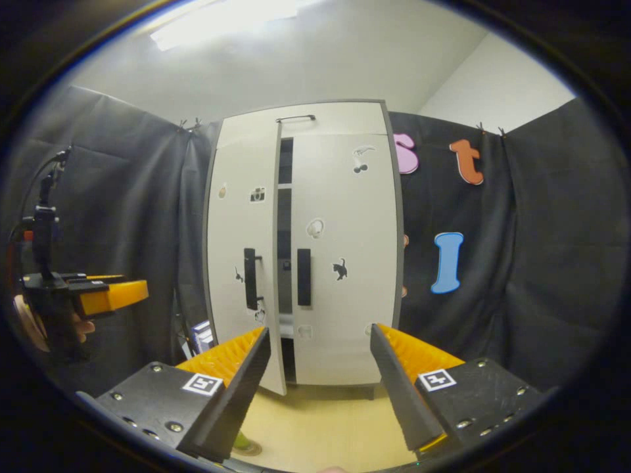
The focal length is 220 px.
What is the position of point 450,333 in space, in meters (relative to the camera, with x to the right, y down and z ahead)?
(0.694, 0.560, 0.810)

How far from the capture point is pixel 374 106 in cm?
52.5

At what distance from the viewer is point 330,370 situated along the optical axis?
1.575 ft

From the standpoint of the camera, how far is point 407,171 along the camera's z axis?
836 mm

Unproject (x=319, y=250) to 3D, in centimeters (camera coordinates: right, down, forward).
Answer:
(0.9, 3.8, 49.1)

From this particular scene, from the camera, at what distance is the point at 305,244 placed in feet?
1.621

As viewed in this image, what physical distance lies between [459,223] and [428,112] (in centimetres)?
196.7

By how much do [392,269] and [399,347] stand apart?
39.8 centimetres

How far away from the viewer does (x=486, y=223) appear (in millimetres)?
795

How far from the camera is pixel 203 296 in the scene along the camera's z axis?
897mm

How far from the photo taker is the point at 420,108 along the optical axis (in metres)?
1.957

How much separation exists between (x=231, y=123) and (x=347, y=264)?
63.2 centimetres

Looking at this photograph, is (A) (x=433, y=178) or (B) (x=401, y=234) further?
(A) (x=433, y=178)

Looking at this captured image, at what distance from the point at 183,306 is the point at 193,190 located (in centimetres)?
67.5

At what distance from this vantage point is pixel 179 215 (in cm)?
88.4

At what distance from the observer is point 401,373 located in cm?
7.5

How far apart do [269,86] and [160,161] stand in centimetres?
160.1

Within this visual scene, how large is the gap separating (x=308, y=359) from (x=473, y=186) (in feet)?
3.580

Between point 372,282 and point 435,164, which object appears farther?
point 435,164

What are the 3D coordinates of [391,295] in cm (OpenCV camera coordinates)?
(18.7, 16.5, 47.4)
